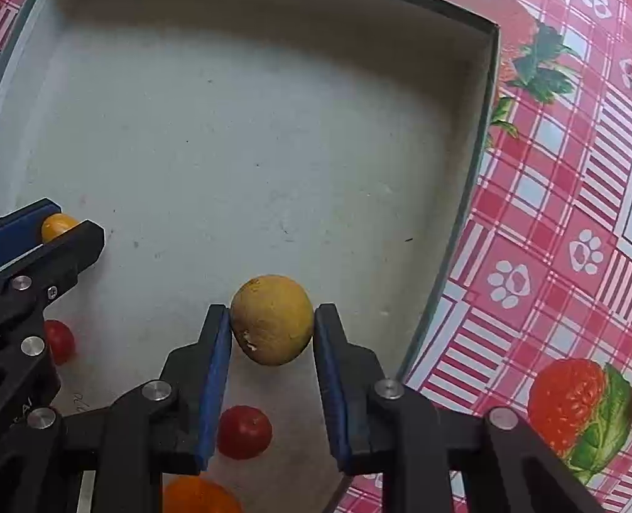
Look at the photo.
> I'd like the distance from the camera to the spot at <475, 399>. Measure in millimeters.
145 mm
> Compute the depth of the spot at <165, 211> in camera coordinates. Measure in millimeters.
149 mm
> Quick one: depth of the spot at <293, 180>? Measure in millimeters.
144 mm
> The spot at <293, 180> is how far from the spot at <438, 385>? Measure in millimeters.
100 mm
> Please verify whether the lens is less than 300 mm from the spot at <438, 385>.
yes
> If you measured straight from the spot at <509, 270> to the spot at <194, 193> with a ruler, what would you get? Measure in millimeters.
129 mm
